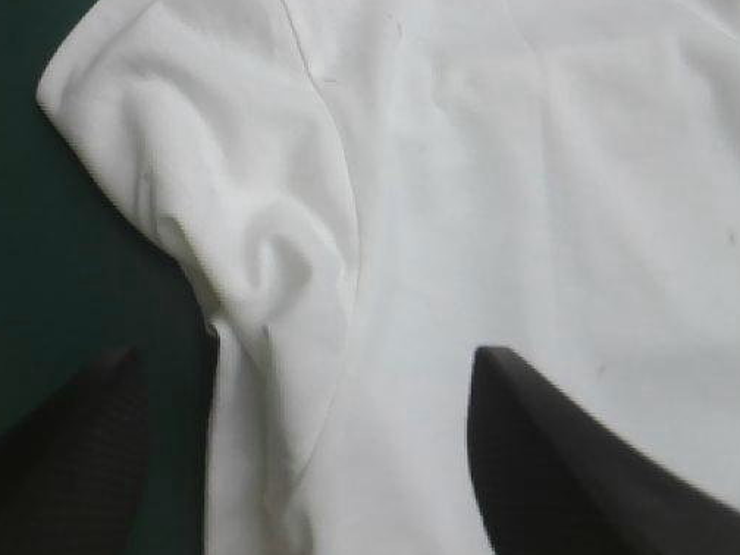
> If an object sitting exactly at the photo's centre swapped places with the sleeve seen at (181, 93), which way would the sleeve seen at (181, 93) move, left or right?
Right
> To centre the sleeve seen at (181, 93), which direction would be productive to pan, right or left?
Left
